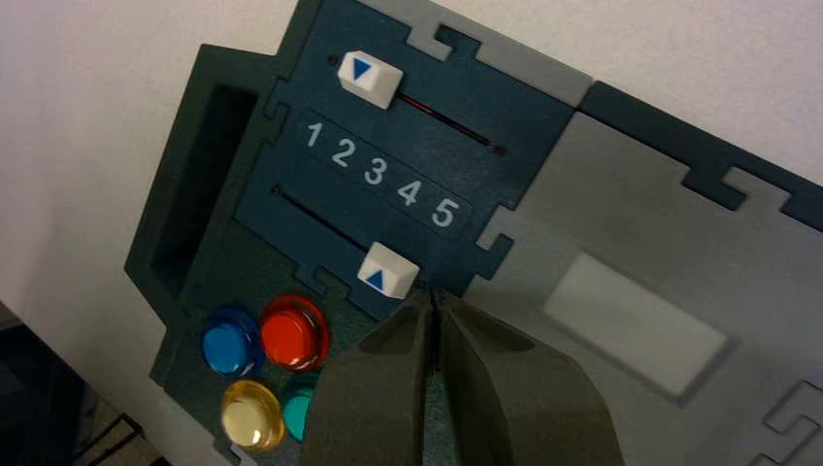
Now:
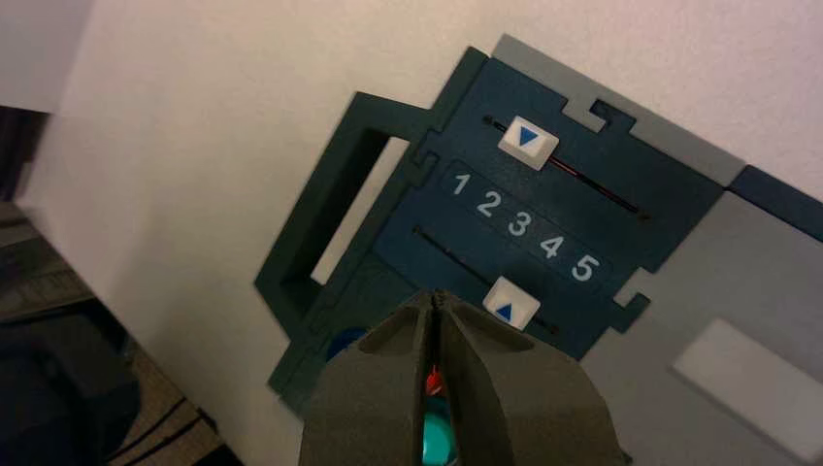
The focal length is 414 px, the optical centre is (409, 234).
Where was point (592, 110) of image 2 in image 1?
[436, 37]
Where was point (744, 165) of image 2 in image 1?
[592, 82]
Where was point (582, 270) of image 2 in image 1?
[442, 215]
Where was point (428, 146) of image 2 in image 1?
[278, 96]
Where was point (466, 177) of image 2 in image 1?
[318, 126]
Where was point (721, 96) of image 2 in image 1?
[604, 30]
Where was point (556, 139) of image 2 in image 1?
[399, 71]
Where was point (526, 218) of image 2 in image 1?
[381, 165]
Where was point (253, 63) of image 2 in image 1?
[137, 38]
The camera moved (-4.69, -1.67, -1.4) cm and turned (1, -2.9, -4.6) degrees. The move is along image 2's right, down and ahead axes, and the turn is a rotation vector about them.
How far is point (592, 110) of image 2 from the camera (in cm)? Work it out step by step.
In image 1: (436, 37)
Lens distortion: small
Without the rotation = (436, 37) rotated by (-1, 2.9, 4.6) degrees = (472, 48)
Parallax in x = 472 - 592 = -120 px
Pixels from centre = 472 - 409 = 63 px
Depth = (focal length * move right - pixels from centre * move ahead) / parallax = (414 * (-4.69) - 63 * (-1.4)) / (-120) = (-1941.66 - (-88.2)) / (-120) = -1853.46 / (-120) = 15.4 cm
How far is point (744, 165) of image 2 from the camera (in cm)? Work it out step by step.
In image 1: (592, 82)
Lens distortion: small
Without the rotation = (592, 82) rotated by (-1, 2.9, 4.6) degrees = (628, 103)
Parallax in x = 628 - 744 = -116 px
Pixels from centre = 628 - 409 = 219 px
Depth = (focal length * move right - pixels from centre * move ahead) / parallax = (414 * (-4.69) - 219 * (-1.4)) / (-116) = (-1941.66 - (-306.6)) / (-116) = -1635.06 / (-116) = 14.1 cm
